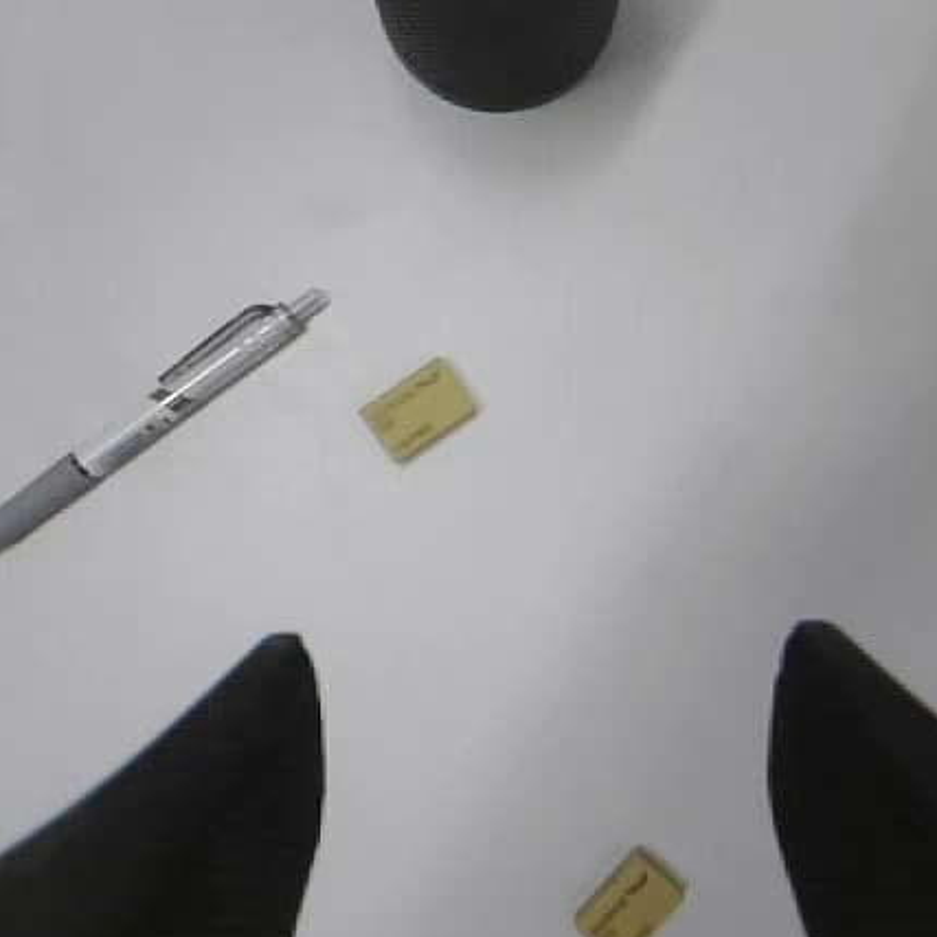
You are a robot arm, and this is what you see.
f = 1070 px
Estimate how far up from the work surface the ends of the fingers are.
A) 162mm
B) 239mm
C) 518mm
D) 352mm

B

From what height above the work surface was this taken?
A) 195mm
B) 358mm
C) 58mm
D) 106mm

B

